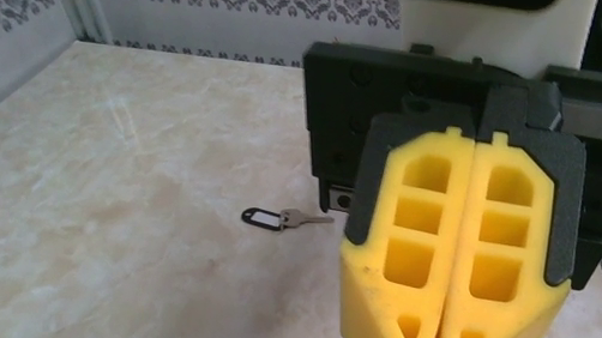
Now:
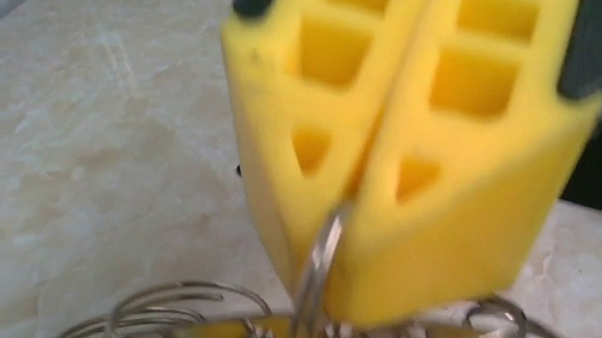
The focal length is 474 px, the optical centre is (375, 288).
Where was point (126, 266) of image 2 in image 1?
[139, 312]
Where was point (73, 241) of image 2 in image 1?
[88, 290]
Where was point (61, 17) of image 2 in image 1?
[74, 85]
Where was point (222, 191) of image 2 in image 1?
[228, 237]
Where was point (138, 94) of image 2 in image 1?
[146, 150]
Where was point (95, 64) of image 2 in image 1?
[105, 125]
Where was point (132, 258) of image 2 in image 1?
[145, 304]
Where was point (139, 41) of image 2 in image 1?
[146, 102]
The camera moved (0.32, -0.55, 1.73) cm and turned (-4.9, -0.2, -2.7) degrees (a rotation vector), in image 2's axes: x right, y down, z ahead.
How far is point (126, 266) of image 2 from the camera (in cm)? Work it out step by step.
In image 1: (139, 312)
Lens distortion: small
Without the rotation = (139, 312) rotated by (4.9, 0.2, 2.7) degrees = (141, 260)
Parallax in x = 141 - 126 = 15 px
Pixels from centre = 141 - 375 = -234 px
Depth = (focal length × move right - pixels from centre × move ahead) / parallax = (474 × 0.32 - (-234) × 1.73) / 15 = (151.68 - (-404.82)) / 15 = 556.5 / 15 = 37.1 cm
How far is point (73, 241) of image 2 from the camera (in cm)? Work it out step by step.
In image 1: (88, 290)
Lens distortion: small
Without the rotation = (88, 290) rotated by (4.9, 0.2, 2.7) degrees = (90, 236)
Parallax in x = 90 - 73 = 17 px
Pixels from centre = 90 - 375 = -285 px
Depth = (focal length × move right - pixels from centre × move ahead) / parallax = (474 × 0.32 - (-285) × 1.73) / 17 = (151.68 - (-493.05)) / 17 = 644.73 / 17 = 37.9 cm
